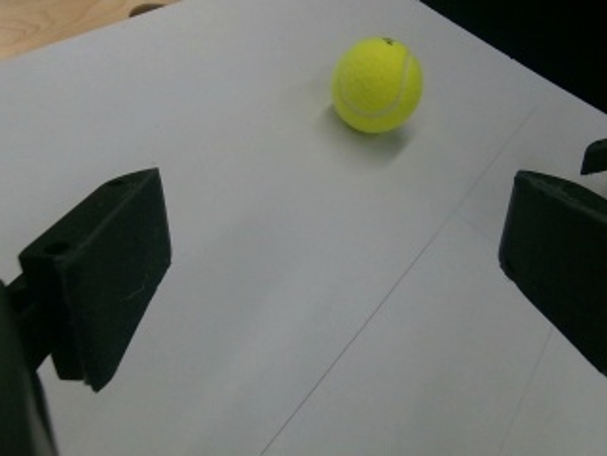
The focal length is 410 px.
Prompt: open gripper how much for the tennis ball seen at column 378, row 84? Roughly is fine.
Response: 0.06 meters

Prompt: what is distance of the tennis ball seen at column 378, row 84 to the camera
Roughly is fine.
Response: 0.28 meters

